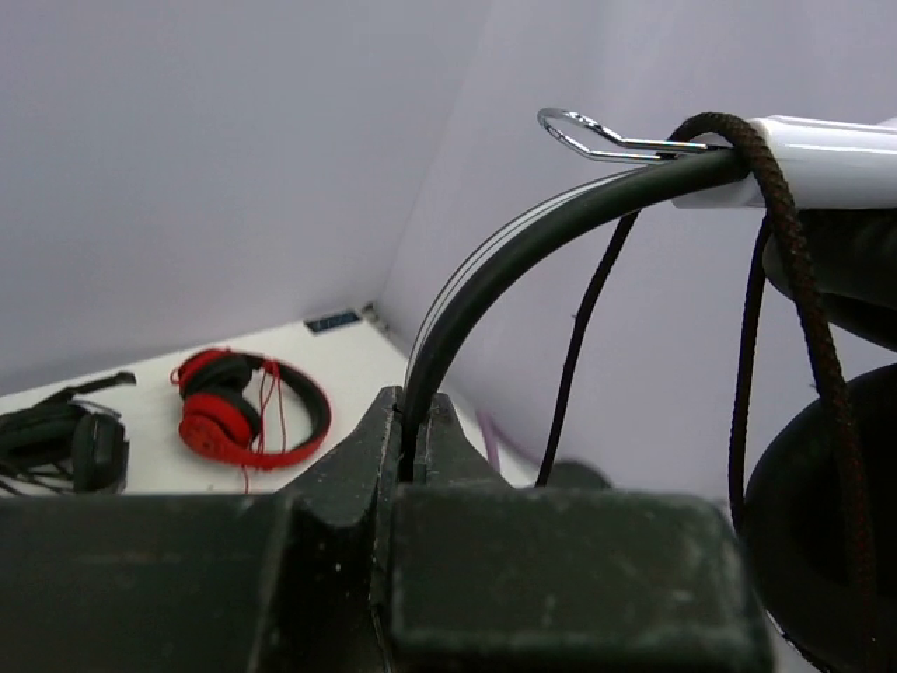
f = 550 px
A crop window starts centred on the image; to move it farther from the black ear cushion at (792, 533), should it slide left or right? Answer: left
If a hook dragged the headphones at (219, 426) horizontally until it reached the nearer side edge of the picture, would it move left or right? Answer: left
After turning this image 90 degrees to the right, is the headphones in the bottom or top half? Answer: top
